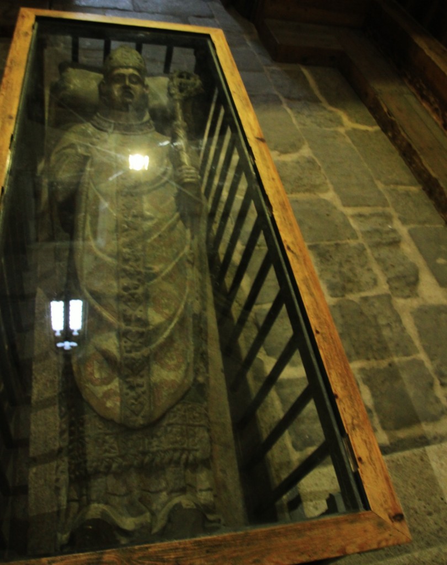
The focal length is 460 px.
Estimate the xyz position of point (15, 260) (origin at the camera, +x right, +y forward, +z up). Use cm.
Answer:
(-64, 141, 7)

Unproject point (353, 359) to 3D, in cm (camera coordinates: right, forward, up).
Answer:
(61, 215, -36)

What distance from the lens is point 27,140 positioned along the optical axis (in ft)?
5.50

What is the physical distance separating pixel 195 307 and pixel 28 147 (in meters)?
0.85

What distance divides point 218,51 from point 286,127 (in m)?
1.16

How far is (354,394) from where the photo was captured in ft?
3.78

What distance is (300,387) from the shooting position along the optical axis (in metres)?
1.27

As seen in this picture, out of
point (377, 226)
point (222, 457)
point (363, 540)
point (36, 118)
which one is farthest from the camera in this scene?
point (377, 226)

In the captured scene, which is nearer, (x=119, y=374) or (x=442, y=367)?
(x=119, y=374)

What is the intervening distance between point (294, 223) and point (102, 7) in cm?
322

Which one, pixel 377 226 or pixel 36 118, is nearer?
pixel 36 118

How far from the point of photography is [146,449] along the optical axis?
1.29 metres

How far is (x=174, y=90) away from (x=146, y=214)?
0.77 m

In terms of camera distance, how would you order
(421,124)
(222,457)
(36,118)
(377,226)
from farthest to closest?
(421,124), (377,226), (36,118), (222,457)

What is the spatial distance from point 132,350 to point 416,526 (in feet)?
4.11

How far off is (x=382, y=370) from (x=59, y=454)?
1.48m

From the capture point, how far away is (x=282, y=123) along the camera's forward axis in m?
3.28

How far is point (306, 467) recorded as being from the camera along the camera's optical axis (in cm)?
119

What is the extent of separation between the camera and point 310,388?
122cm

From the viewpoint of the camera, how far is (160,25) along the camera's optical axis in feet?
7.15

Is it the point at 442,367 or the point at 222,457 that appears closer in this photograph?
the point at 222,457

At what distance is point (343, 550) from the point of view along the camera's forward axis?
0.93 m

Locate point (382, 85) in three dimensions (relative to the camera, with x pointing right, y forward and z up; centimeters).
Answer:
(124, 356, 153)
